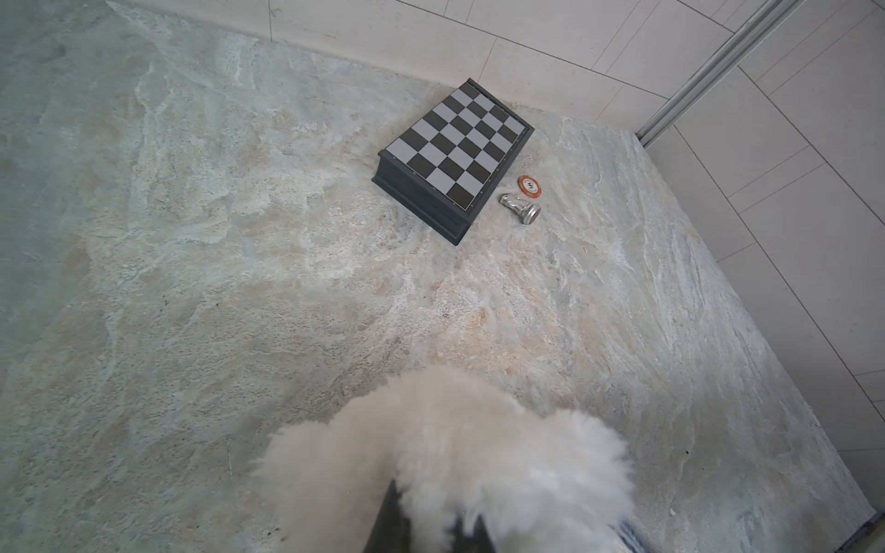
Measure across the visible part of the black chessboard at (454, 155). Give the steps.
True size: about 12.3 cm
Edge pixels: (414, 124), (495, 187)
Apparent size = sqrt((495 - 414)^2 + (187 - 124)^2) = 103 px
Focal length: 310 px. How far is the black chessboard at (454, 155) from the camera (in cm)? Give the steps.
Distance from the camera = focal length * true size / apparent size = 310 * 12.3 / 103 = 37.0 cm
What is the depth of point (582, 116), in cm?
67.1
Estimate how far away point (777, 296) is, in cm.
55.9
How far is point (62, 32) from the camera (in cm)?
31.0
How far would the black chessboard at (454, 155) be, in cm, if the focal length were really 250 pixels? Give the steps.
Distance from the camera = focal length * true size / apparent size = 250 * 12.3 / 103 = 29.9 cm
